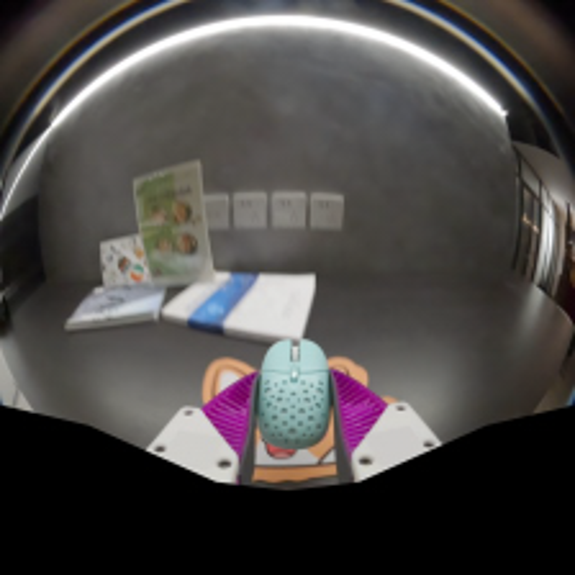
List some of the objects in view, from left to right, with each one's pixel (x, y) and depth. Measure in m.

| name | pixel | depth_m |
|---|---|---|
| white illustrated card | [124, 257] | 0.567 |
| white and blue book | [132, 304] | 0.460 |
| green photo card | [170, 214] | 0.495 |
| white wall socket | [216, 204] | 0.559 |
| white wall socket | [250, 209] | 0.570 |
| white and blue book | [260, 306] | 0.454 |
| white wall socket | [288, 209] | 0.575 |
| orange cartoon mouse pad | [319, 460] | 0.187 |
| white wall socket | [327, 209] | 0.576 |

